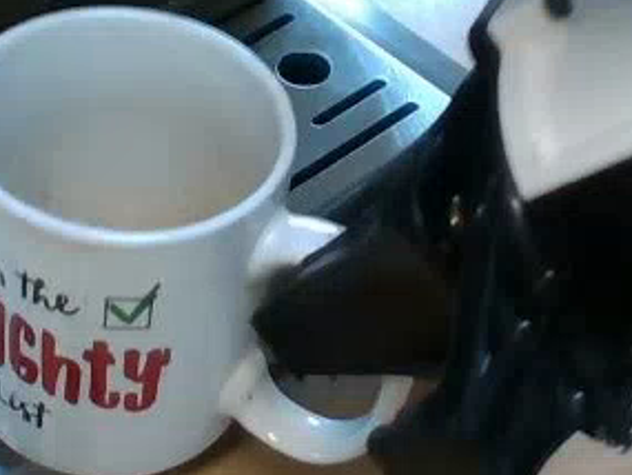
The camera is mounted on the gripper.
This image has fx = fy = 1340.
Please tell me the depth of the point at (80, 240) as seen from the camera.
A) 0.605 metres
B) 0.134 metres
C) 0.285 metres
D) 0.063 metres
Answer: C) 0.285 metres
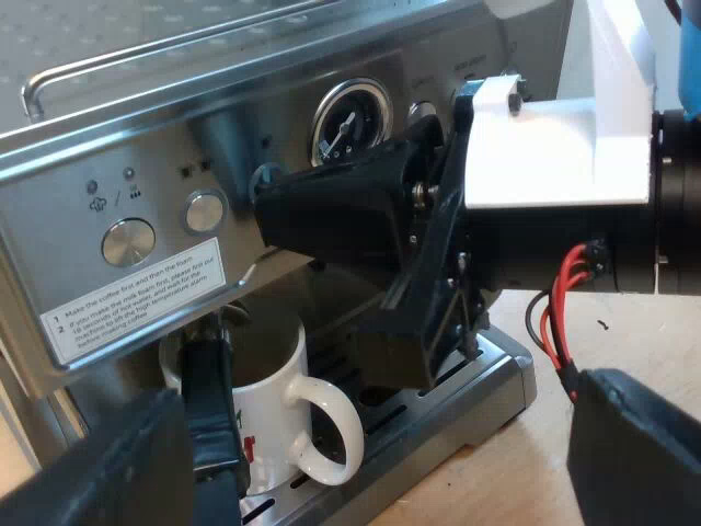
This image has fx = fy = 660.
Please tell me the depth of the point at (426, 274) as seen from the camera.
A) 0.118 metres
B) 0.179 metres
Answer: B) 0.179 metres
